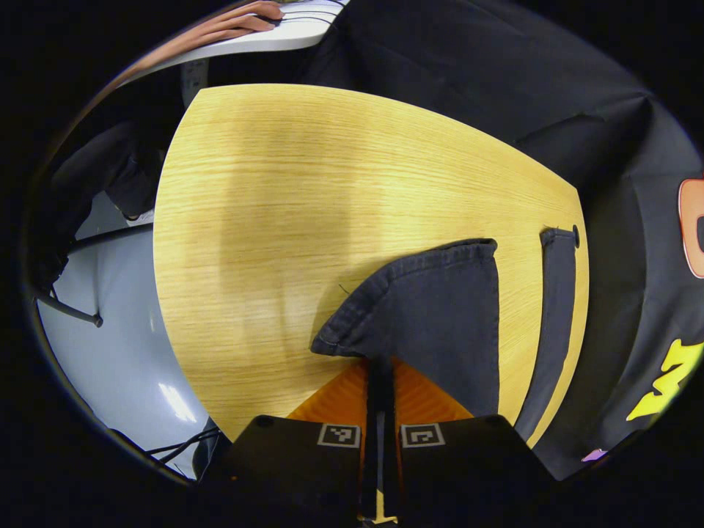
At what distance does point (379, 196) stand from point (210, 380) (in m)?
0.17

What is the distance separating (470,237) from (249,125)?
0.625 ft

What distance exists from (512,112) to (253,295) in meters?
0.76

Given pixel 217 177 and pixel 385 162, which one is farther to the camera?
pixel 385 162

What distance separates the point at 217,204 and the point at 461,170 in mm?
186

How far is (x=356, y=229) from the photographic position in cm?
13.9

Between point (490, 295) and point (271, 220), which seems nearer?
point (271, 220)

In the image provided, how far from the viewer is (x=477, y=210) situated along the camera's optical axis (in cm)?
17.8

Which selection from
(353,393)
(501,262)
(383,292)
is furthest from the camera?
(501,262)

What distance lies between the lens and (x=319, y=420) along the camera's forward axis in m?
0.08

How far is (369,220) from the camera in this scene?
14.1 centimetres

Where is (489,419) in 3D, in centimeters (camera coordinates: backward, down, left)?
(-6.1, 7.1, -5.1)

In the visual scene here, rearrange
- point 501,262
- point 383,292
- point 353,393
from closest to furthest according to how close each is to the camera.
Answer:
point 353,393 < point 383,292 < point 501,262

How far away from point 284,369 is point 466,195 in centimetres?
19.8

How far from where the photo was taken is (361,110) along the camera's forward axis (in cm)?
13.9

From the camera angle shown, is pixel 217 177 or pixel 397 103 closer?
pixel 217 177

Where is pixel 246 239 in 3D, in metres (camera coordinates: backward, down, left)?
(-0.117, -0.015, 0.057)

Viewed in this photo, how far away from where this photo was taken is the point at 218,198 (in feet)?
0.36

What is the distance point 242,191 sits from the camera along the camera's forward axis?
0.12 m

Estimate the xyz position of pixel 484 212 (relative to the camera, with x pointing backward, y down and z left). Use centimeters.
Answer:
(-18.2, -5.4, -11.7)

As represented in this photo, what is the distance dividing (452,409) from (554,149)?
0.80 m

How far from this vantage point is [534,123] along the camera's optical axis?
41.0 cm

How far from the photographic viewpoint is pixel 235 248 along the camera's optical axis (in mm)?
114
